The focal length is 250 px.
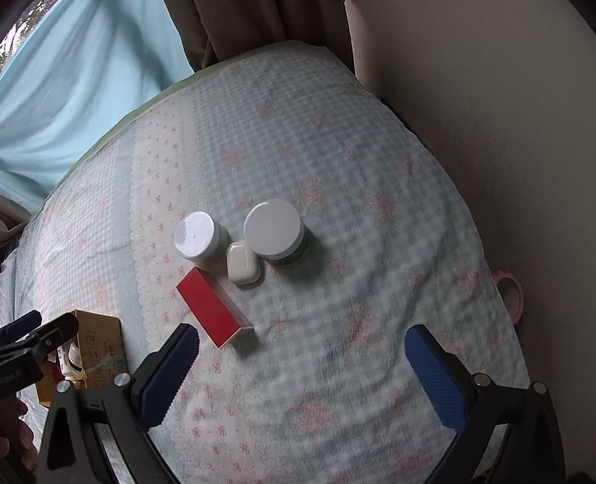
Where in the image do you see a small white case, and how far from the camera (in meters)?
(242, 263), 0.310 meters

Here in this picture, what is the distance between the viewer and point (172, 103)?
1.657ft

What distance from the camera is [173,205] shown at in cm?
38.7

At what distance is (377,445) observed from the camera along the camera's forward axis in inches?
8.01

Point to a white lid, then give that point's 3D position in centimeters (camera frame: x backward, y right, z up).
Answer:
[276, 230], at (-27.5, -2.5, 1.3)

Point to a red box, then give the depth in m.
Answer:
(214, 310), 0.276 m

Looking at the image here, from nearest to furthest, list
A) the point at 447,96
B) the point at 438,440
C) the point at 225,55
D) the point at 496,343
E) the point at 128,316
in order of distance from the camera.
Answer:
the point at 438,440 < the point at 496,343 < the point at 128,316 < the point at 447,96 < the point at 225,55

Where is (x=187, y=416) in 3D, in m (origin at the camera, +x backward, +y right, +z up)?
(-0.262, -0.163, -0.251)

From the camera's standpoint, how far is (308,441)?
0.221 meters

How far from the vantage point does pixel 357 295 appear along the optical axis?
0.278 metres

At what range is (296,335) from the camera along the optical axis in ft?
0.918

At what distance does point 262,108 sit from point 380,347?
1.466ft

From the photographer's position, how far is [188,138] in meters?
0.437

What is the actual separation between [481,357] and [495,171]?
1.064 feet

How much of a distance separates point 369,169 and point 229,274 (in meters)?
0.243

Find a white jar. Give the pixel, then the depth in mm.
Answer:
(198, 234), 310 mm

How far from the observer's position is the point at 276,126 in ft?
1.295

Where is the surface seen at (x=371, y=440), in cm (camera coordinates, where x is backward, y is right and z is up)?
(-20.8, 8.7, -23.2)

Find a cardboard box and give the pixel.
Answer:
(96, 344)

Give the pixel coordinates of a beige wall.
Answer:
(499,145)

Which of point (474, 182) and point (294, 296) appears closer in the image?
point (294, 296)

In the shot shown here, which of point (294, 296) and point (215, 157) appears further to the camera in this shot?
point (215, 157)

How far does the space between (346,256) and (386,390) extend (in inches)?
6.76
